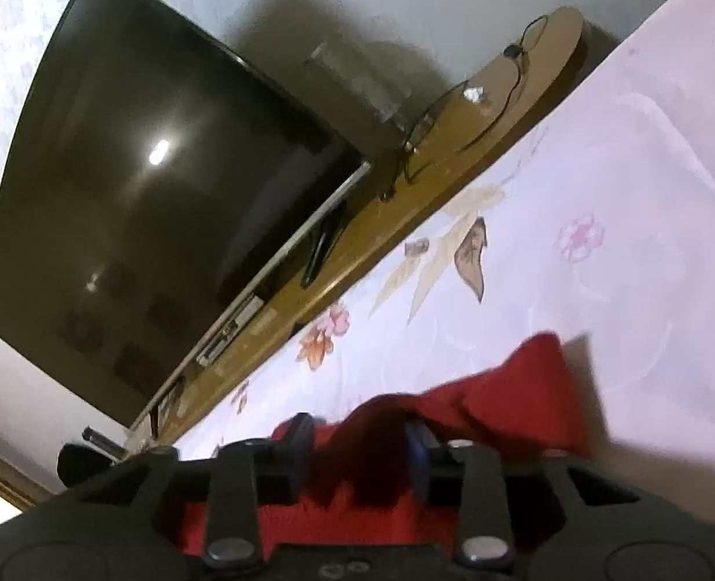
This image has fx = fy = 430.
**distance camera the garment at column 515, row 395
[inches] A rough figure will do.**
5

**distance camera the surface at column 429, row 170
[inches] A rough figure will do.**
26

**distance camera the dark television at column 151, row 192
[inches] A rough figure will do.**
31

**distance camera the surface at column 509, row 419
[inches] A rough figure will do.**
5

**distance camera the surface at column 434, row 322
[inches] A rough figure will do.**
9

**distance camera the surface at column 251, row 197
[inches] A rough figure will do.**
31

